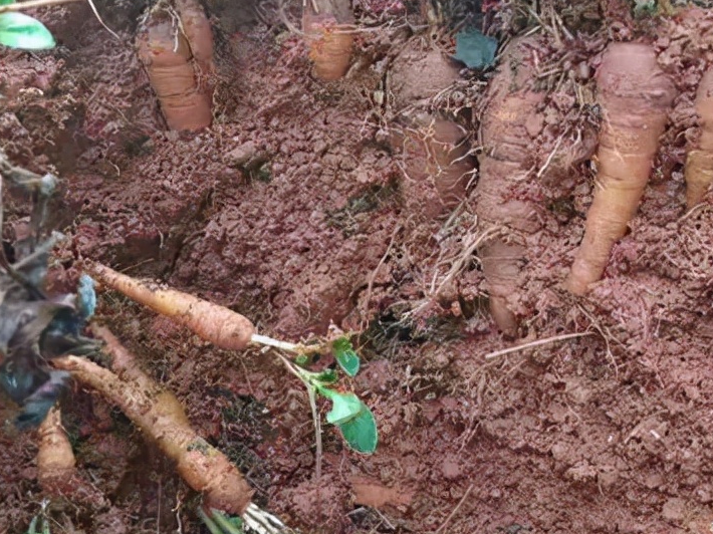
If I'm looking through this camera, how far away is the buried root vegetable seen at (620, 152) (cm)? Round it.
56 centimetres
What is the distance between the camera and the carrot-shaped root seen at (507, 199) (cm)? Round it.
58 centimetres
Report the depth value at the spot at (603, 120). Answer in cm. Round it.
56 centimetres
